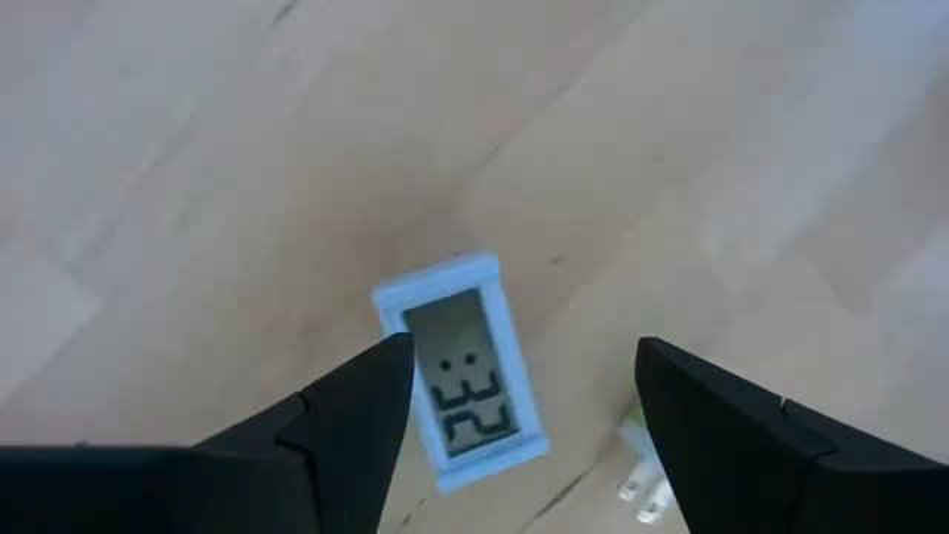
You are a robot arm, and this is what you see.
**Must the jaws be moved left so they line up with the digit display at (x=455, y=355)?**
Yes

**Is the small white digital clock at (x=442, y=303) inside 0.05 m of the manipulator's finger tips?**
Yes

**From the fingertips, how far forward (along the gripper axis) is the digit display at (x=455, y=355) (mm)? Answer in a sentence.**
Projected onto the approach axis, the distance from the fingertips to the digit display at (x=455, y=355) comes to 26 mm.

